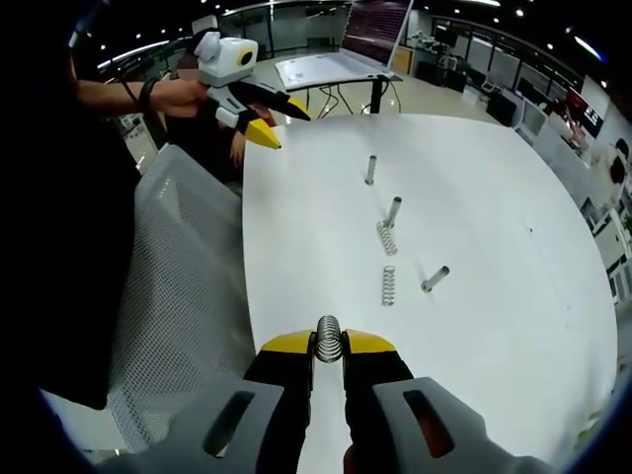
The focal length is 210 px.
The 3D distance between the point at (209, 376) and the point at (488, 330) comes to 39.2 cm.
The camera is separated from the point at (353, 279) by 27.3 cm.
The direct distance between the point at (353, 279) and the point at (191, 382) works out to 25.3 cm.
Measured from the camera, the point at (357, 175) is 37.9 cm away.
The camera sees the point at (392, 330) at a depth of 23.5 cm.
